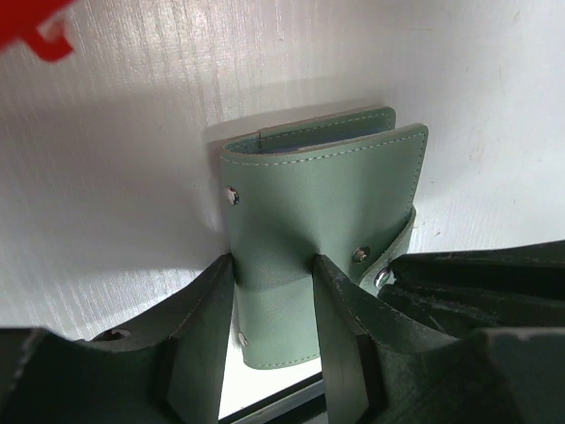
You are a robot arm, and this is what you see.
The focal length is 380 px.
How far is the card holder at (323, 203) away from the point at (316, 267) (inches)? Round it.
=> Around 1 inch.
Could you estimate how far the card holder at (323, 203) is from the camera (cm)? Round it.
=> It's roughly 13 centimeters from the lens.
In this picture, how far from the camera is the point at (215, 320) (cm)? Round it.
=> 10 centimeters, roughly.
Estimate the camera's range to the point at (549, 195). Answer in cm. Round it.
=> 24 centimeters from the camera.
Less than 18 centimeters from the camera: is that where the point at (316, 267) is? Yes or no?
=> Yes.
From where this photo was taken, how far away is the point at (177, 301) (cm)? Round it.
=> About 9 centimeters.
